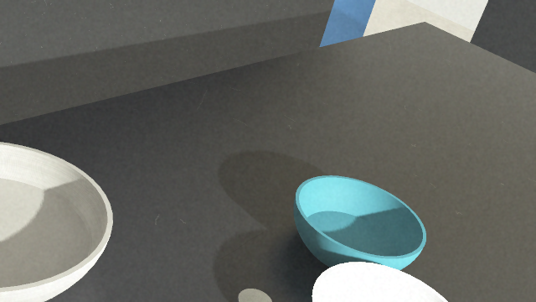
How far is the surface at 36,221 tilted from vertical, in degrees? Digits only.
90
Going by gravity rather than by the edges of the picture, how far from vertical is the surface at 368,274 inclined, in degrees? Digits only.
22
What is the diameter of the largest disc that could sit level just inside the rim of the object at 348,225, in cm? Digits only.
9.3
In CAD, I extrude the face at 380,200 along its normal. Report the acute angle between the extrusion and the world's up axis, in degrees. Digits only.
77
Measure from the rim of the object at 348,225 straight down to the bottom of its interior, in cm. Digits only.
2.4
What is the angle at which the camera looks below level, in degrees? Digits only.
28
